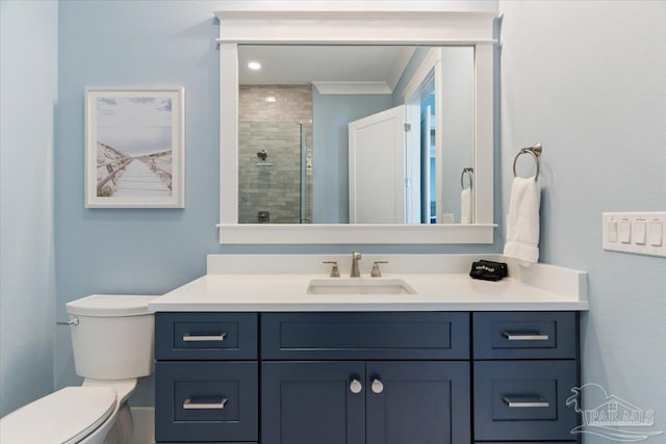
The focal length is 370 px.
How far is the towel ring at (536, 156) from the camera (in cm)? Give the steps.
Opposite edges: (536, 143), (536, 180)
Actual size ≈ 14.3 cm
Size in the image = 180 − 143 = 37 px
Depth = focal length × actual size ÷ size in the image = 370 × 14.3 ÷ 37 = 143.0 cm
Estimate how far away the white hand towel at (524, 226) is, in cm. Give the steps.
Opposite edges: (527, 177), (523, 265)
Actual size ≈ 34.2 cm
Size in the image = √((527 − 523)² + (265 − 177)²) = 88 px
Depth = focal length × actual size ÷ size in the image = 370 × 34.2 ÷ 88 = 143.8 cm
